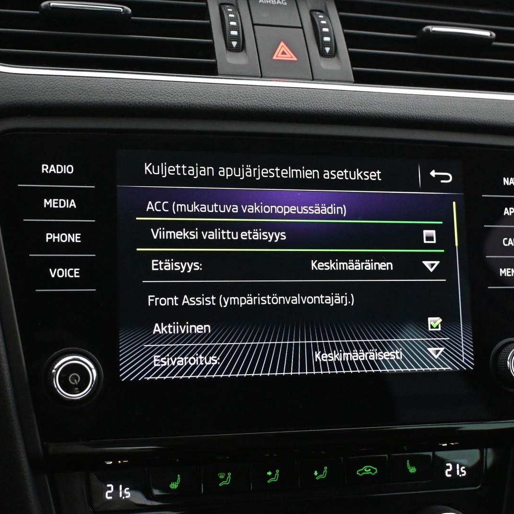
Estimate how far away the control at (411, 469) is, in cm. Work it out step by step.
Edges: (391, 467), (432, 467)
Actual span ≈ 2.1 cm
Span in pixels = 432 - 391 = 41 px
Focal length ≈ 900 px
Distance = focal length · actual span / span in pixels = 900 · 2.1 / 41 = 46.1 cm
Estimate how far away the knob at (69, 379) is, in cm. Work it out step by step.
Edges: (48, 376), (97, 376)
Actual span ≈ 2.1 cm
Span in pixels = 97 - 48 = 49 px
Distance = focal length · actual span / span in pixels = 900 · 2.1 / 49 = 38.6 cm
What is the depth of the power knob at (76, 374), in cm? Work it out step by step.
Edges: (49, 374), (97, 374)
Actual span ≈ 2.0 cm
Span in pixels = 97 - 49 = 48 px
Distance = focal length · actual span / span in pixels = 900 · 2.0 / 48 = 37.5 cm
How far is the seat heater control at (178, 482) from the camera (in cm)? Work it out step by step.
Edges: (150, 482), (200, 479)
Actual span ≈ 2.3 cm
Span in pixels = √((200 - 150)² + (482 - 479)²) = 50 px
Distance = focal length · actual span / span in pixels = 900 · 2.3 / 50 = 41.4 cm
